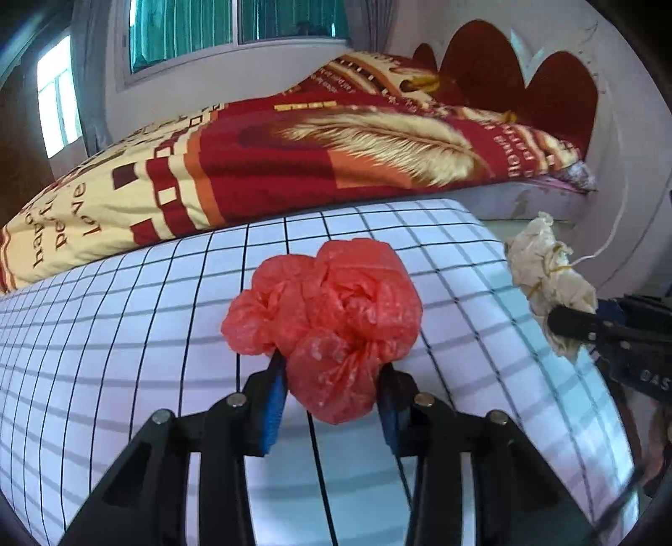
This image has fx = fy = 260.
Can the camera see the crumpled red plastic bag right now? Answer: yes
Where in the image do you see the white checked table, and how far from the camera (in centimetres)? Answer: 126,319, 19.6 cm
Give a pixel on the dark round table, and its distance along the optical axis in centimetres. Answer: not in view
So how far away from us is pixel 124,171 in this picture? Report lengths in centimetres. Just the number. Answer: 25.2
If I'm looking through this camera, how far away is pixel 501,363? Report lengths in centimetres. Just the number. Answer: 15.7
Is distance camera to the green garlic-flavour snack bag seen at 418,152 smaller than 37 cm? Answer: no green garlic-flavour snack bag visible
